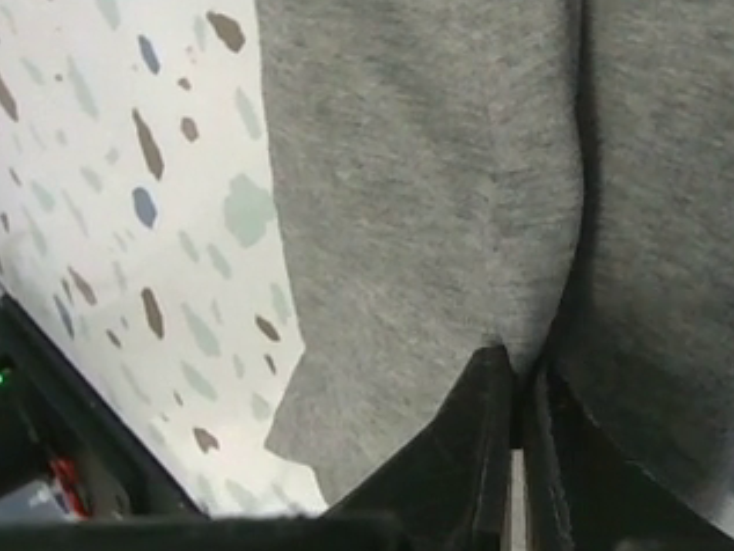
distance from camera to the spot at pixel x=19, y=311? 45.2 cm
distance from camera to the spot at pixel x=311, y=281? 20.2 cm
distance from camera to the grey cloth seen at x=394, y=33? 14.8 cm
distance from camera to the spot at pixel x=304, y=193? 19.0 cm
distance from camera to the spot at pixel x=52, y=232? 36.1 cm
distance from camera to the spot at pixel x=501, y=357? 13.6 cm
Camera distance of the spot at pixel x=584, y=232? 13.7 cm
